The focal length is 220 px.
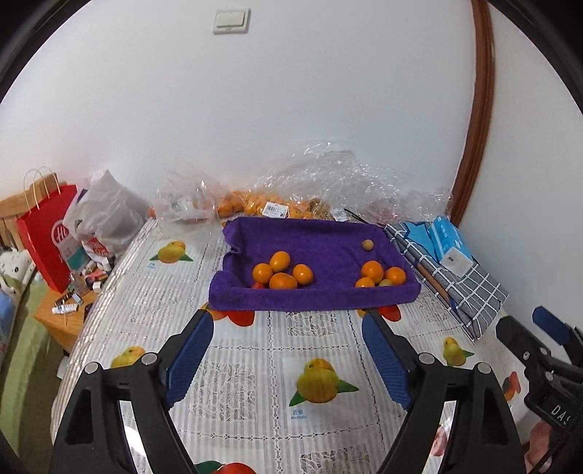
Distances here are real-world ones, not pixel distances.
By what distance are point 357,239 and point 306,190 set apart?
0.180m

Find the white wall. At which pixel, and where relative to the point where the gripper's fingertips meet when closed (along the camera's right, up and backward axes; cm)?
[292,109], offset (1.1, 39.7, -35.4)

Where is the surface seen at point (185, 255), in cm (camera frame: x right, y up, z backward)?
(-19.6, -0.4, -39.9)

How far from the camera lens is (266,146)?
1.759ft

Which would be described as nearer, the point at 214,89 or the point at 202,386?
the point at 202,386

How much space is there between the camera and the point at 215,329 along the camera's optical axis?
0.943 ft

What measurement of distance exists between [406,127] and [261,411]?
0.733 m

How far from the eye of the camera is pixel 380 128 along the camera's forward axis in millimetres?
521

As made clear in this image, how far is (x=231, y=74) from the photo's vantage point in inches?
16.18

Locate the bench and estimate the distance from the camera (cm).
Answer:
[255, 350], 27.0 cm

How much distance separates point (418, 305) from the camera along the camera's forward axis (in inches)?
14.19

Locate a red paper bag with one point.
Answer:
[46, 233]

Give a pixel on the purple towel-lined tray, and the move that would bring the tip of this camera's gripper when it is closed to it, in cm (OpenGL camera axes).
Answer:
(313,241), offset (5.7, 6.0, -35.0)

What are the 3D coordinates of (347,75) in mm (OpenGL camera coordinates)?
(155, 460, -429)

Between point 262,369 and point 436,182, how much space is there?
761 millimetres

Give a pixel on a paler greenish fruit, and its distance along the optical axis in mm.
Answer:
(386, 283), 365 mm

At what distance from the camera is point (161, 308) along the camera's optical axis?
11.65 inches

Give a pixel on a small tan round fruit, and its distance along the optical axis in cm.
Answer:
(367, 244), 46.7 cm

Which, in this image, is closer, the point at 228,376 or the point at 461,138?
the point at 228,376

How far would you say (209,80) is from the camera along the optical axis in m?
0.412

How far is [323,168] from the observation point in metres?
0.561

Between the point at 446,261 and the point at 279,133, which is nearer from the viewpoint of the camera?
the point at 446,261

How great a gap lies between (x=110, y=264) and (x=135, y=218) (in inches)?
5.91
